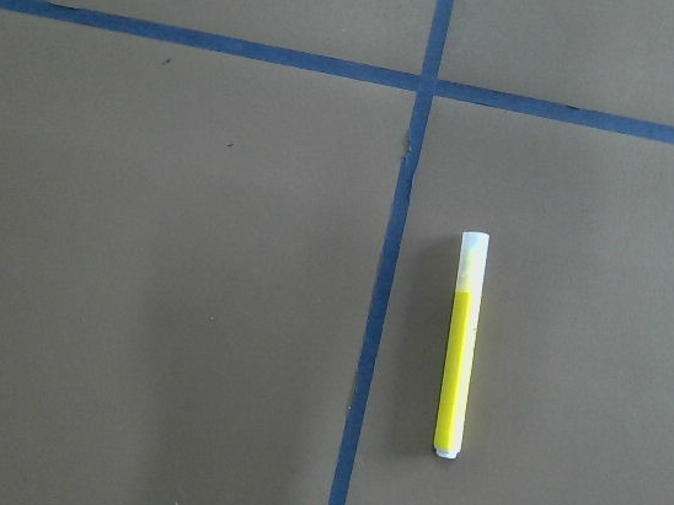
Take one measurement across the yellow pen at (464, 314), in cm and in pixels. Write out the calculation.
Actual span ≈ 13.2 cm
Edge pixels: (445, 458), (476, 233)
Span in pixels = √((476 - 445)² + (458 - 233)²) = 227 px
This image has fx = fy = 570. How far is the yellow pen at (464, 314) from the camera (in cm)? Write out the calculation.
Depth = focal length × actual span / span in pixels = 570 × 13.2 / 227 = 33.1 cm
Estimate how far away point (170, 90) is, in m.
0.348
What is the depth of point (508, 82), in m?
0.345
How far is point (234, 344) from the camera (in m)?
0.343
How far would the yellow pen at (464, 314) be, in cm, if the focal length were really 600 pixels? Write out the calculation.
Depth = focal length × actual span / span in pixels = 600 × 13.2 / 227 = 34.9 cm
